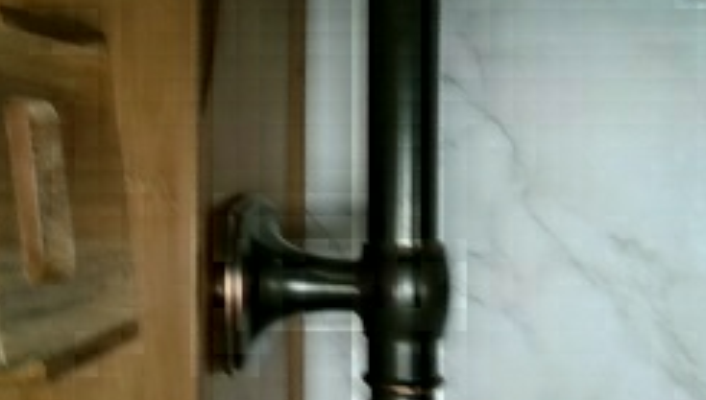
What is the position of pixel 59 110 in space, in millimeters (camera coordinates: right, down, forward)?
(-67, -20, 198)

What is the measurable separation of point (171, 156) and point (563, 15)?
17.0 centimetres

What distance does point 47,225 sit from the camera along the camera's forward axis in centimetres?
19.0

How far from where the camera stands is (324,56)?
0.341m

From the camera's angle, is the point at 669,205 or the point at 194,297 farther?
the point at 669,205

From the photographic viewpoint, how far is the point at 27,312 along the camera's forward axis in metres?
0.179

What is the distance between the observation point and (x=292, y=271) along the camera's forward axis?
0.855ft

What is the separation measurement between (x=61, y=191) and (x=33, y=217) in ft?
0.045

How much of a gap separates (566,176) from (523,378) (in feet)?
0.250

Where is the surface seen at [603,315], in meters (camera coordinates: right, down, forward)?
(0.090, 0.041, 0.333)

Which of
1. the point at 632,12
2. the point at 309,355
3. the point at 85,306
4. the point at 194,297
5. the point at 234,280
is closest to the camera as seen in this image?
the point at 85,306

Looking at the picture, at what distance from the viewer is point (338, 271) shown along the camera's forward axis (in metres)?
0.264

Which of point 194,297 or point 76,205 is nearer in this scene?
point 76,205

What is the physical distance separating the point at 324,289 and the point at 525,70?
0.124 metres

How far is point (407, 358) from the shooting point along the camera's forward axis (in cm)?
26.0

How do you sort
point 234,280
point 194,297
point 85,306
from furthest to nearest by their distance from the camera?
point 234,280 > point 194,297 > point 85,306

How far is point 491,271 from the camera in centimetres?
33.9

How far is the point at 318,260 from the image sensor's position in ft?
0.871

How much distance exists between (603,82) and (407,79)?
0.334 ft

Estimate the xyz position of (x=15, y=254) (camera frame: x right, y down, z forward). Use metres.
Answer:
(-0.068, 0.011, 0.177)

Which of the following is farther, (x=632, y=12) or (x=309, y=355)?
(x=309, y=355)

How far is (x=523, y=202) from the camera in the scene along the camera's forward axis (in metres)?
0.335

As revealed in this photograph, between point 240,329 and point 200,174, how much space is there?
0.050 meters
